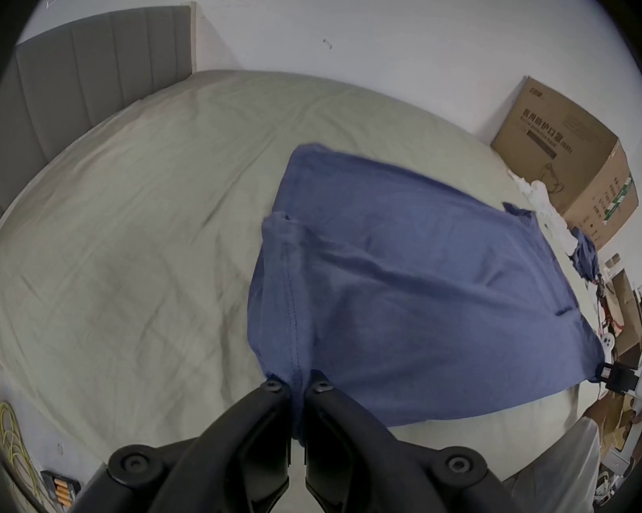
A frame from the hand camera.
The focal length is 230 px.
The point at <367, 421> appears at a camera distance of 0.06 meters.
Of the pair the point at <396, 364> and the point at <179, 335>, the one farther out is the point at <396, 364>.
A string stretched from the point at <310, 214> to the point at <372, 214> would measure 0.07 meters.
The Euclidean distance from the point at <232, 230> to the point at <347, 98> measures 0.63 meters.
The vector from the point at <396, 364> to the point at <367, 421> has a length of 0.11 meters.
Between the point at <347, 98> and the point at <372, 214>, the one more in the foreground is the point at <372, 214>.
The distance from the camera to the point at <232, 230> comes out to 0.20 meters.
